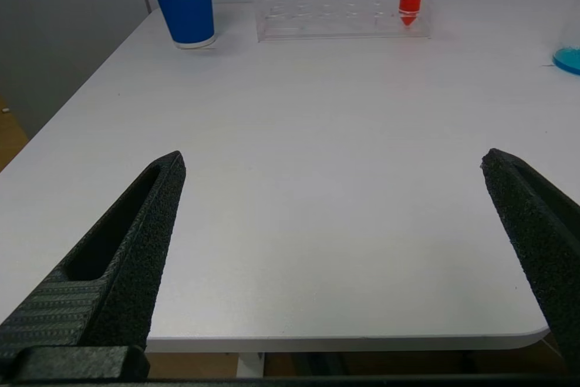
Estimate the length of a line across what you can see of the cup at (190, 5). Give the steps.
Actual size ≈ 6.8 cm
Endpoints: (160, 7), (212, 4)
Size in pixels = √((212 − 160)² + (7 − 4)²) = 52 px
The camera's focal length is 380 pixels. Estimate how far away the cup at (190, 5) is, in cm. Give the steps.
Depth = focal length × actual size / size in pixels = 380 × 6.8 / 52 = 49.7 cm
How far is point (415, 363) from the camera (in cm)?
24.5
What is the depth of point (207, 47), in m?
0.534
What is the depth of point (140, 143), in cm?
36.4
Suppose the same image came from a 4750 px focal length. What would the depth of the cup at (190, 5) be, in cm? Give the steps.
Depth = focal length × actual size / size in pixels = 4750 × 6.8 / 52 = 621.2 cm
